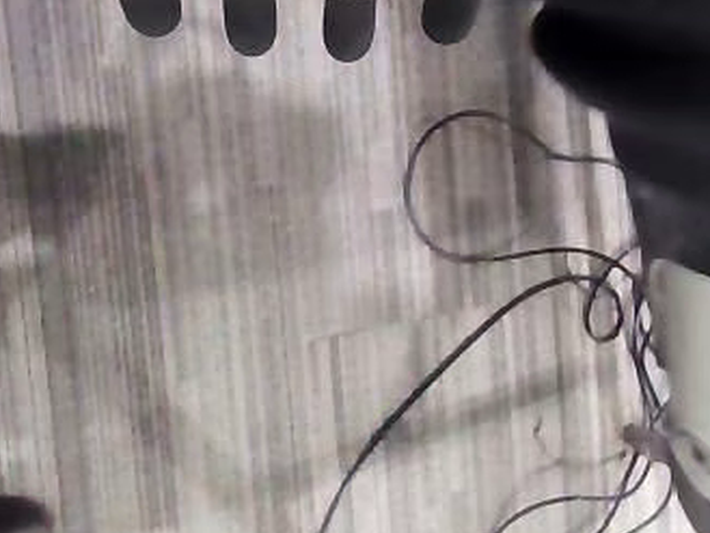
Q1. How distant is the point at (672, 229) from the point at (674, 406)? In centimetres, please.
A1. Approximately 4.9 centimetres

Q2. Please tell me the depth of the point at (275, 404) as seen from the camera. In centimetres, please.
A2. Approximately 63.9 centimetres

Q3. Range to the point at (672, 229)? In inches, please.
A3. Approximately 3.4 inches

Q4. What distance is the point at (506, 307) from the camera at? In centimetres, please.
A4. Approximately 71.8 centimetres

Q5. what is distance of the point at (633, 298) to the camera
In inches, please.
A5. Approximately 30.7 inches

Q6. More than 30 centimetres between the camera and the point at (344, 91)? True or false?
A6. True

